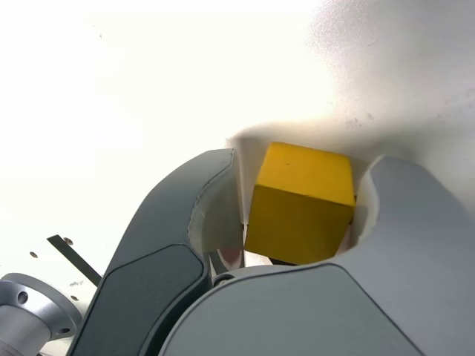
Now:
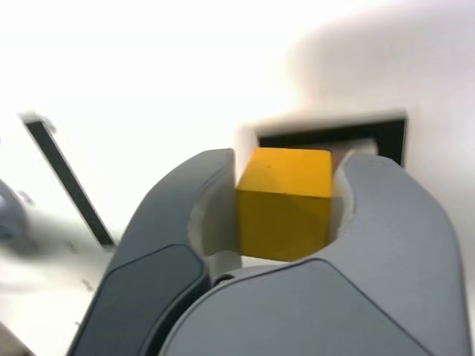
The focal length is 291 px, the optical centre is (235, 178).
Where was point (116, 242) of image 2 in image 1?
hidden
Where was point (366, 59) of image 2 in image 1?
[341, 136]
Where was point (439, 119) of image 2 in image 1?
[468, 181]
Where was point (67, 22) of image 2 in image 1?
[53, 162]
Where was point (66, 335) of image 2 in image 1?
out of view
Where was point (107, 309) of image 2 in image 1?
on the gripper
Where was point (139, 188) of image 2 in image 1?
hidden
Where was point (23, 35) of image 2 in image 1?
[28, 179]
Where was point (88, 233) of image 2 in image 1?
hidden
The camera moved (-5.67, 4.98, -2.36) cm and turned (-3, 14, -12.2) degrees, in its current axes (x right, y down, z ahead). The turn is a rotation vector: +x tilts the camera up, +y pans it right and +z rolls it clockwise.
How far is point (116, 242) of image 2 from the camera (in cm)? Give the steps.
In image 1: hidden, so can't triangulate
Depth by eye ≈ 30.0 cm
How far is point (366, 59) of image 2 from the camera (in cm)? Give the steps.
In image 1: (341, 136)
Lens distortion: small
With the camera's turn undone = (341, 136) rotated by (3, -14, 12.2) degrees = (274, 138)
Disparity in x = 274 - 366 = -92 px
Pixels from centre = 274 - 235 = 39 px
Depth = (focal length * move right - pixels from centre * move ahead) / disparity = (291 * (-5.67) - 39 * (-2.36)) / (-92) = (-1649.97 - (-92.04)) / (-92) = -1557.93 / (-92) = 16.9 cm
